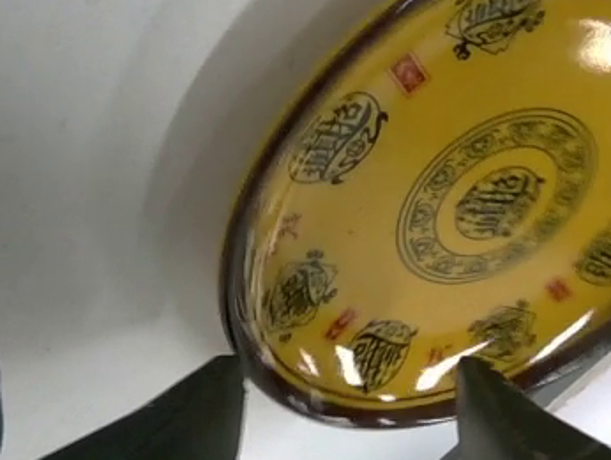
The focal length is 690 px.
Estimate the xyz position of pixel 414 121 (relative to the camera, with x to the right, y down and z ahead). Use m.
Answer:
(0.022, -0.022, 0.141)

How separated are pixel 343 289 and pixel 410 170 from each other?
35 mm

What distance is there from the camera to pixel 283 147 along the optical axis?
5.26 inches

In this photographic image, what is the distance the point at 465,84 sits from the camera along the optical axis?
13.9 centimetres

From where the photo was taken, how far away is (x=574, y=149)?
0.166m

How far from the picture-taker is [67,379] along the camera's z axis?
164 millimetres

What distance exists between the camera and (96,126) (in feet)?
0.405

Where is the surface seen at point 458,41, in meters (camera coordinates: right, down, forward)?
(0.029, -0.035, 0.131)

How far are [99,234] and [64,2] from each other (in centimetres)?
4.6

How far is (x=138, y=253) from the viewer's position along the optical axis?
0.480ft

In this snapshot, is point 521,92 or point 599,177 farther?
point 599,177

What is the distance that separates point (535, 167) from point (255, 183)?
0.235 feet

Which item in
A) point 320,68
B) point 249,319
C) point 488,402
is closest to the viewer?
point 488,402

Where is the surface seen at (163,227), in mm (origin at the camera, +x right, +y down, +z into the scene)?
(-28, 0, 144)

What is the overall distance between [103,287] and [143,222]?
0.019 metres

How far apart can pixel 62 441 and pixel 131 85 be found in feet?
0.338

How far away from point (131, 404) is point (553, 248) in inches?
4.82

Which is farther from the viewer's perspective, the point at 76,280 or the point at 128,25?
the point at 76,280

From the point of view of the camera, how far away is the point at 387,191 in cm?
15.2

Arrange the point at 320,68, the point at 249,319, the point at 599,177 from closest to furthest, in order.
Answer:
the point at 320,68 → the point at 249,319 → the point at 599,177

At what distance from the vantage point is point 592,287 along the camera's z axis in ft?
0.674

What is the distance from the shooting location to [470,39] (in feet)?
0.431

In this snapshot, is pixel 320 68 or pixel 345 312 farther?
pixel 345 312
